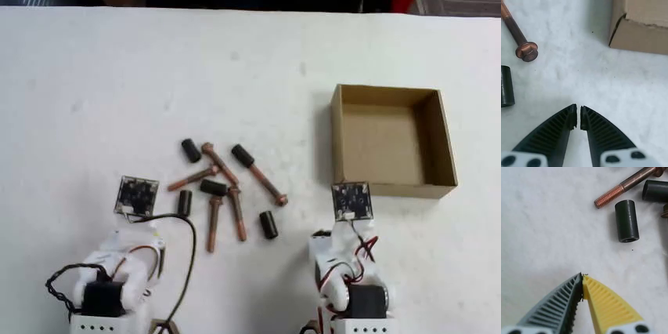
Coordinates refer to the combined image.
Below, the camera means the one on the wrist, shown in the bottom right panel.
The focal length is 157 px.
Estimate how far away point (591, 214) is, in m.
0.158
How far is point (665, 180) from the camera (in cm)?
15.9
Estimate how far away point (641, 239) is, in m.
0.148
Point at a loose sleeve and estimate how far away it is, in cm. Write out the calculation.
Pixel: (627, 220)
Endpoints: (623, 200), (629, 241)
Apparent span = sqrt((629 - 623)**2 + (241 - 200)**2) = 41 px
Real span ~ 3.7 cm
Distance = focal length * real span / apparent span = 157 * 3.7 / 41 = 14.2 cm
